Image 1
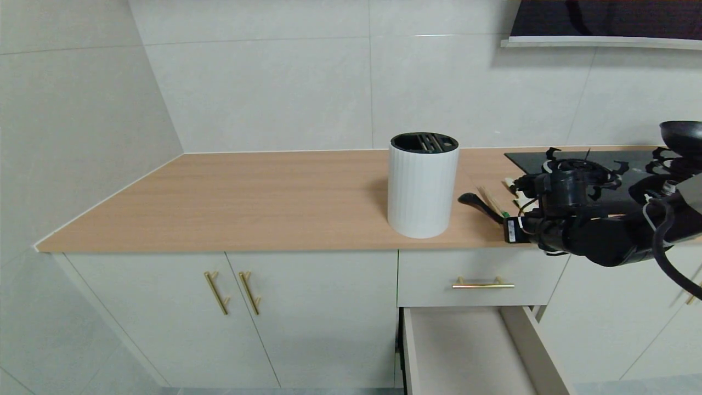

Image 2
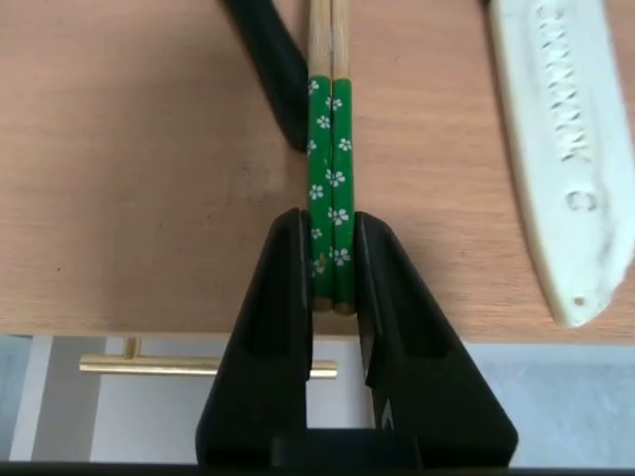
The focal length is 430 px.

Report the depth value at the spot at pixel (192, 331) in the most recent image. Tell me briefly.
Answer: Roughly 142 mm from the viewpoint.
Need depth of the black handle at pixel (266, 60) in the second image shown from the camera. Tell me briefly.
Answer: Roughly 166 mm from the viewpoint.
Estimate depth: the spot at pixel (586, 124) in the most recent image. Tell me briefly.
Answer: Maybe 169 mm.
